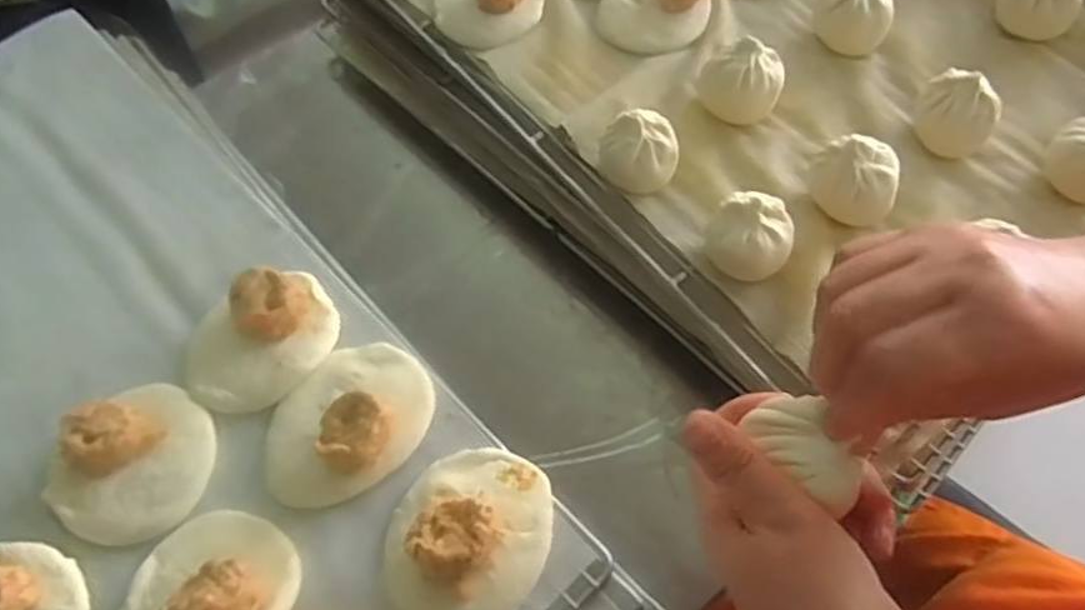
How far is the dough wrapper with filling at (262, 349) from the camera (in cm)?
43.7
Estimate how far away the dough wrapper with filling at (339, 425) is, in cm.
41.4
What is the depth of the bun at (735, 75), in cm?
52.0
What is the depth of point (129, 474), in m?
0.40
